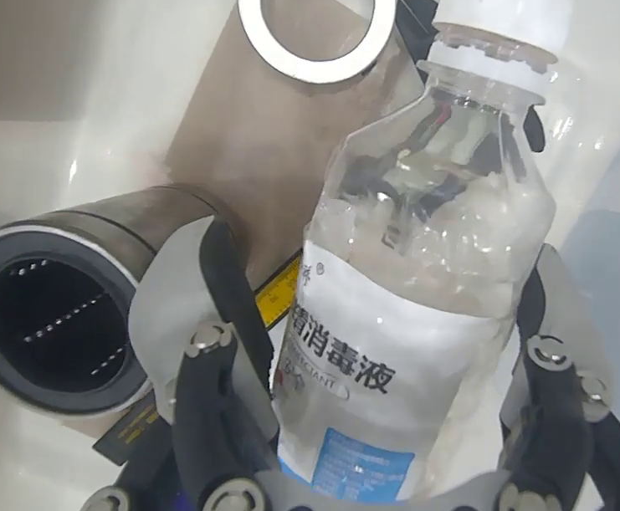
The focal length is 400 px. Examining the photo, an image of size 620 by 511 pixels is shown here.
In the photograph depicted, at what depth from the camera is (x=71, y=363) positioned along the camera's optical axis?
0.11 metres

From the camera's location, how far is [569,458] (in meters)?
0.07

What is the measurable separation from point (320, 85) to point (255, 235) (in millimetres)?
63

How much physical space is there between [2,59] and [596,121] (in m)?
0.23

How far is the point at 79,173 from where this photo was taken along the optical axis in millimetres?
169

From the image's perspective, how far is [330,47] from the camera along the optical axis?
139mm

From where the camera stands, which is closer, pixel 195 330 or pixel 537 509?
pixel 537 509

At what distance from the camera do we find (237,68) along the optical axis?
0.15 metres

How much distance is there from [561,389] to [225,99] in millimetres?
142

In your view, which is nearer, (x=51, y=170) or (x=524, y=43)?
(x=524, y=43)

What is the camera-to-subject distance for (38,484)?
0.22m

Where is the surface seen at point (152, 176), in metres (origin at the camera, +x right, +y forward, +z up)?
(-0.061, 0.166, 0.031)

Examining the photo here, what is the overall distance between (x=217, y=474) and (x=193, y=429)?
0.44 inches

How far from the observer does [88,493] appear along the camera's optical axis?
0.713 ft

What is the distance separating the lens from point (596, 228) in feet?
0.48

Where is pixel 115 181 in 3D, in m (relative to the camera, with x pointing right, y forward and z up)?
(-0.075, 0.169, 0.029)

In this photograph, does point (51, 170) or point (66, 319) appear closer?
point (66, 319)
